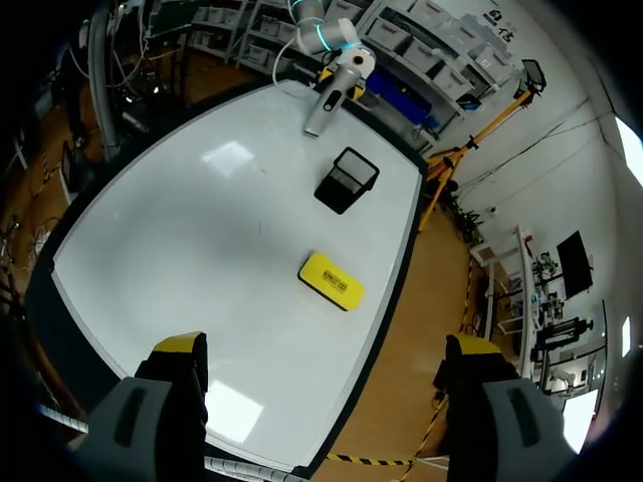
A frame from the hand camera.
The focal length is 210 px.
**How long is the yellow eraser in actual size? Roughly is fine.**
Approximately 11 centimetres

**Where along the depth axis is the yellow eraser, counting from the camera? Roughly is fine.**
Approximately 33 centimetres

